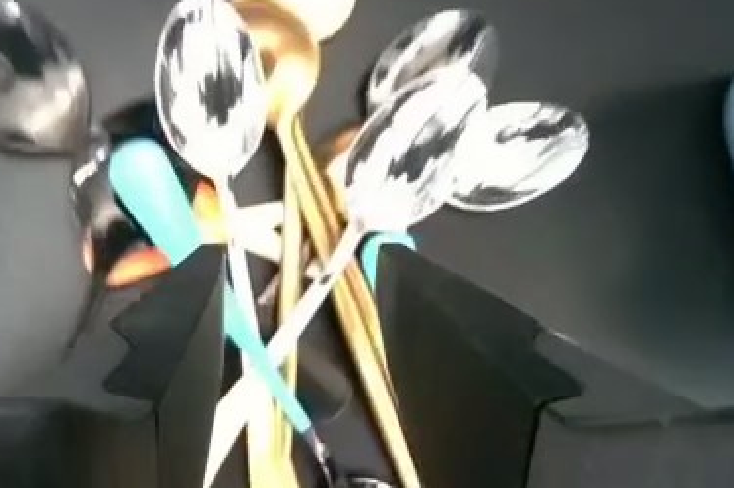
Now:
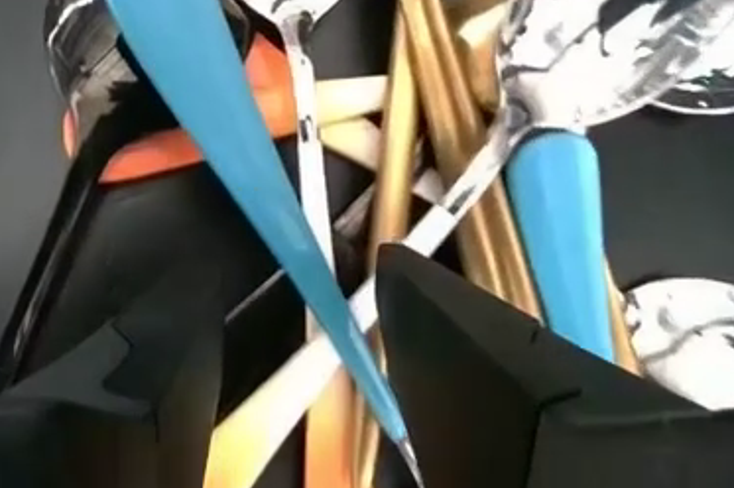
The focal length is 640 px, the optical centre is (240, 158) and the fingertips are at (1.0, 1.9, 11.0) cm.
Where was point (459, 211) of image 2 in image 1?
[326, 286]
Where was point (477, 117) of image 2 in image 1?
[338, 224]
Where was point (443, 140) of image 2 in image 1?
[319, 241]
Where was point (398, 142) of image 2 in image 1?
[292, 244]
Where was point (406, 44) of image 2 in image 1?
[291, 181]
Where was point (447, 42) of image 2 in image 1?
[316, 178]
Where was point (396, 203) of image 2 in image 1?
[293, 283]
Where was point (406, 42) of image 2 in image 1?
[291, 180]
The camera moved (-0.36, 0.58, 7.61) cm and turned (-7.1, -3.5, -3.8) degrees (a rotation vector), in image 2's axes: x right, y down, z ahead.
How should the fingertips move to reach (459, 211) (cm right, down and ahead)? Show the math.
Match in image 1: (326, 286)
Lens distortion: small
With the camera's turn undone = (326, 286) rotated by (7.1, 3.5, 3.8) degrees = (358, 213)
Disparity in x = 358 - 459 = -101 px
Pixels from centre = 358 - 240 = 118 px
Depth = (focal length * move right - pixels from centre * move ahead) / disparity = (640 * (-0.36) - 118 * 7.61) / (-101) = (-230.4 - 897.98) / (-101) = -1128.38 / (-101) = 11.2 cm
Right of the camera = (x - centre x) * depth / focal length = (459 - 240) * 11.2 / 640 = 3.8 cm
Down from the camera = (y - centre y) * depth / focal length = (211 - 158) * 11.2 / 640 = 0.9 cm
From the fingertips = (right, down, depth) - fingertips = (3.8, 0.9, 11.2) - (1.0, 1.9, 11.0) = (2.8, -1.0, 0.2) cm
Would closing now pinch that exact spot? maybe
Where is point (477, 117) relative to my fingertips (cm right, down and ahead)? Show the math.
Match in image 1: (338, 224)
Lens distortion: small
With the camera's turn undone = (338, 224) rotated by (7.1, 3.5, 3.8) degrees = (376, 152)
Disparity in x = 376 - 477 = -101 px
Pixels from centre = 376 - 240 = 136 px
Depth = (focal length * move right - pixels from centre * move ahead) / disparity = (640 * (-0.36) - 136 * 7.61) / (-101) = (-230.4 - 1034.96) / (-101) = -1265.36 / (-101) = 12.5 cm
Right of the camera = (x - centre x) * depth / focal length = (477 - 240) * 12.5 / 640 = 4.6 cm
Down from the camera = (y - centre y) * depth / focal length = (117 - 158) * 12.5 / 640 = -0.8 cm
From the fingertips = (right, down, depth) - fingertips = (4.6, -0.8, 12.5) - (1.0, 1.9, 11.0) = (3.6, -2.7, 1.5) cm
Would closing now pinch that exact spot? no
